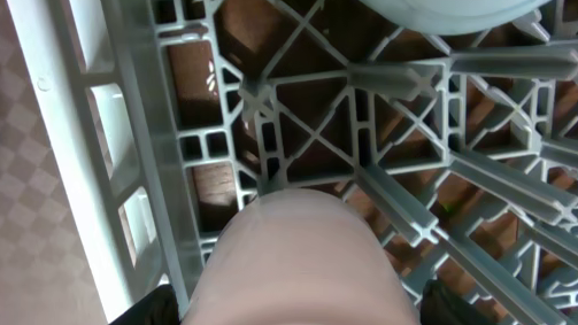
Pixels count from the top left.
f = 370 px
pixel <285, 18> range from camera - 18.9 cm
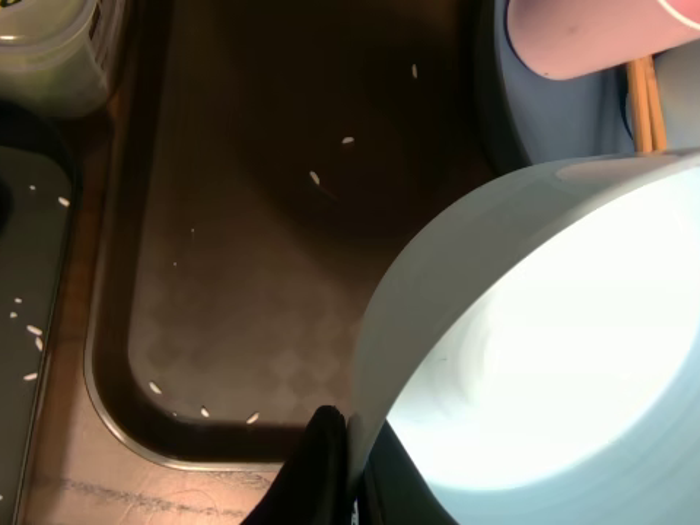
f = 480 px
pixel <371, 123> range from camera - 22.6 cm
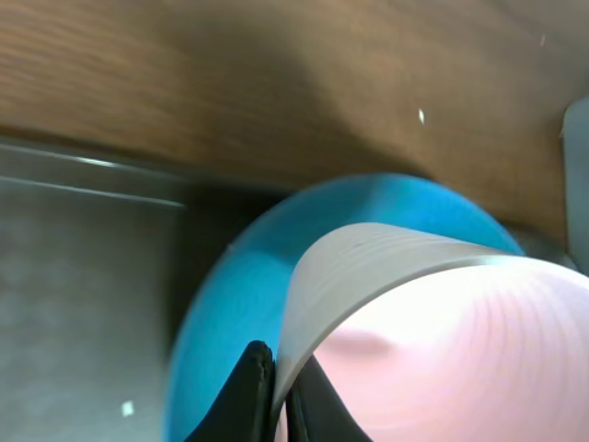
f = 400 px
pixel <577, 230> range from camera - 29.6 cm
